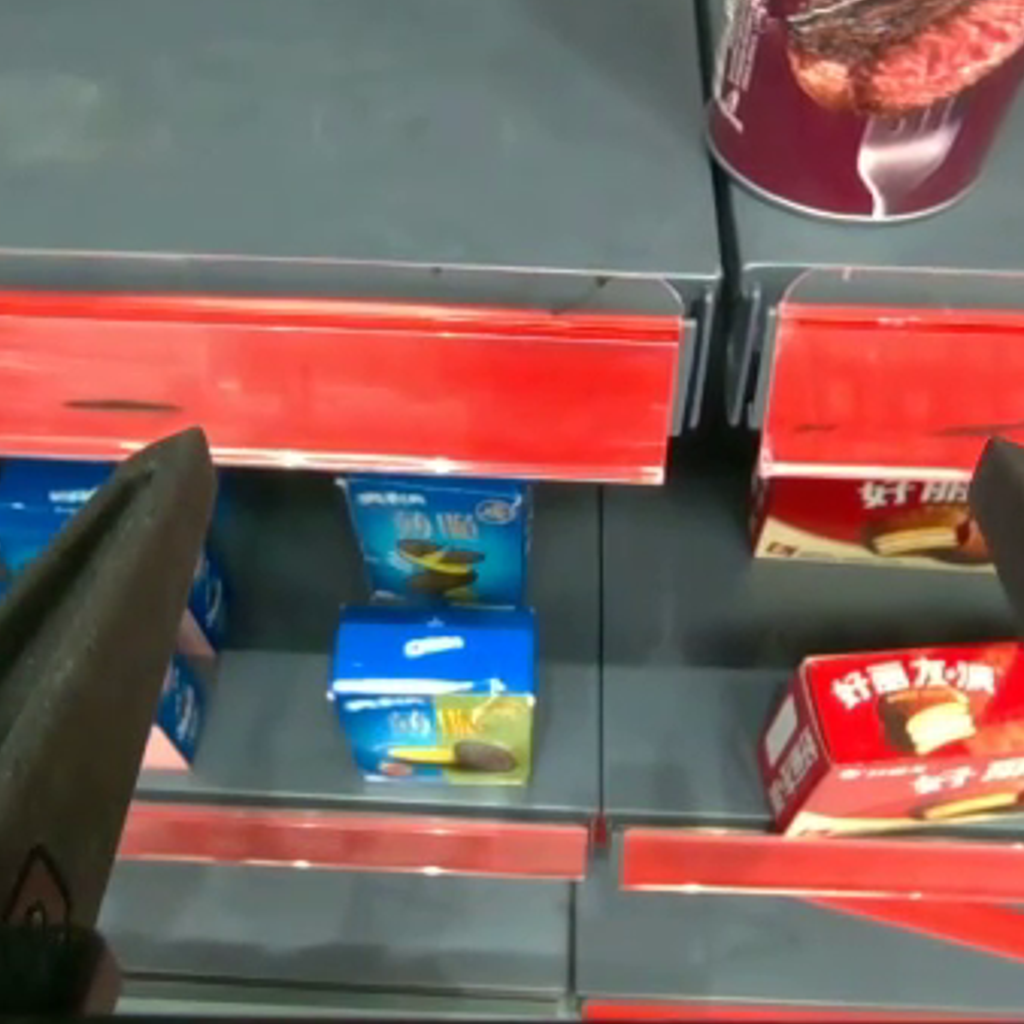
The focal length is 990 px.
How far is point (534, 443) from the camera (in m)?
0.229
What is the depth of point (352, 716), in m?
0.465
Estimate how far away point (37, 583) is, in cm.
9.2
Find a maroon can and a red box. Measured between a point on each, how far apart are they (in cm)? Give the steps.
Maroon can: pixel (880, 43), depth ≈ 18.3 cm
Red box: pixel (913, 740), depth ≈ 44.6 cm
Offset across the image ≈ 22.3 cm
Depth offset = 44.6 − 18.3 = 26.3 cm
Straight-line distance = √(offset across the image² + depth offset²) = √(22.3² + 26.3²) = 34.5 cm
